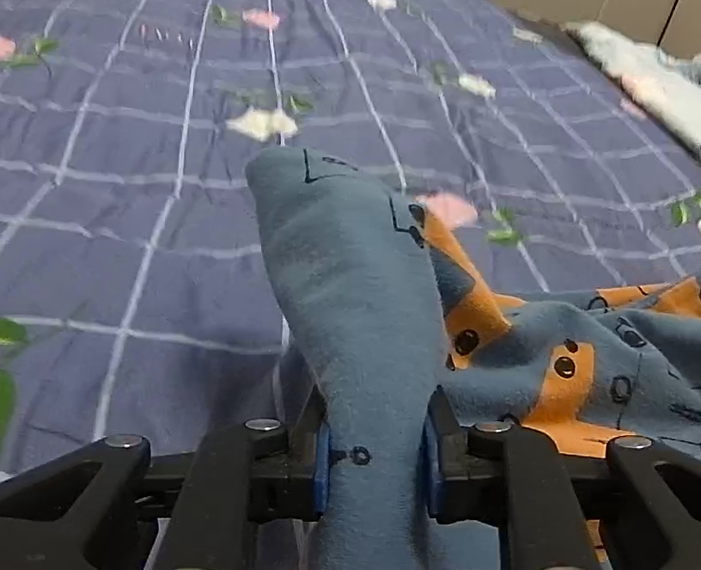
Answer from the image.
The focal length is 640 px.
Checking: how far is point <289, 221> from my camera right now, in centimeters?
I'd estimate 17 cm.
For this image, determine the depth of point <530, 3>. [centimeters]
Roughly 174 cm from the viewpoint.
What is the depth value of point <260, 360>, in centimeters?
25 cm or so.
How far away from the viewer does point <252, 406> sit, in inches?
Maybe 9 in.
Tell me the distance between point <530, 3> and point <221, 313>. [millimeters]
approx 1801 mm
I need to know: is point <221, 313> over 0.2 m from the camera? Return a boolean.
true
